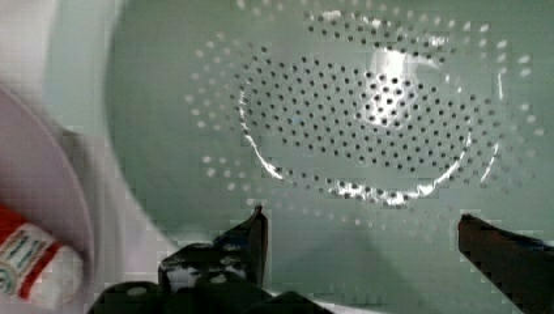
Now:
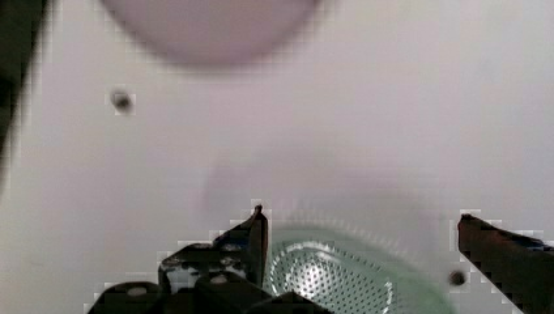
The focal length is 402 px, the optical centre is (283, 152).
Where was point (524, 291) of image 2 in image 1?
on the gripper
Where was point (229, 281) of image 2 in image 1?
on the gripper
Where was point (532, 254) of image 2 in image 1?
on the gripper
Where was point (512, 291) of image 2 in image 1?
on the gripper
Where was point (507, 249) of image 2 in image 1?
on the gripper
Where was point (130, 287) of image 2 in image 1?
on the gripper
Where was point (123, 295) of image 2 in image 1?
on the gripper
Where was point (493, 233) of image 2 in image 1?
on the gripper
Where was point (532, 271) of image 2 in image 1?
on the gripper
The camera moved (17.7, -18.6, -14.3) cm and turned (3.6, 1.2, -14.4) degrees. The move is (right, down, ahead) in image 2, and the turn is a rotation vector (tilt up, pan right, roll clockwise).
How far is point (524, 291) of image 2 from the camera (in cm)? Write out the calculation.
In image 1: it moves with the camera, so can't triangulate
Estimated depth ~ 12.7 cm
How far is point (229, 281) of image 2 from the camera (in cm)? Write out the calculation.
In image 1: it moves with the camera, so can't triangulate
Estimated depth ~ 10.1 cm
